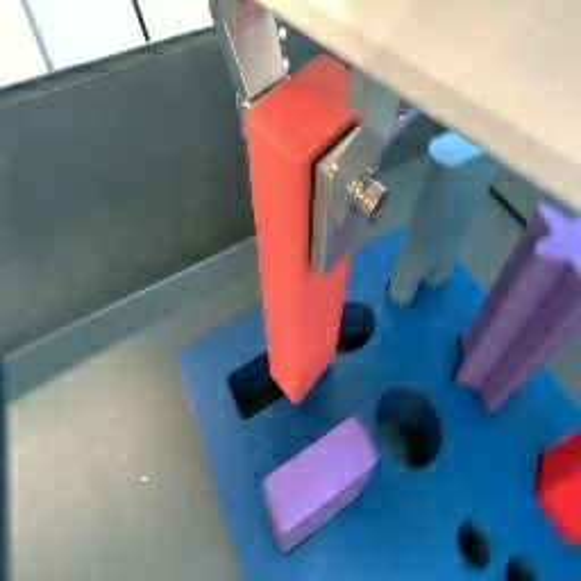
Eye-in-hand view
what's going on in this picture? a gripper is holding a long red block over a blue board with holes in it and other colorful pieces sitting in it.
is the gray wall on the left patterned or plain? plain, no pattern
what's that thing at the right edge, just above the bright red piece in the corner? a purple star-shaped peg
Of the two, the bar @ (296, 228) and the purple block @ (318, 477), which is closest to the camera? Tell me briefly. the bar
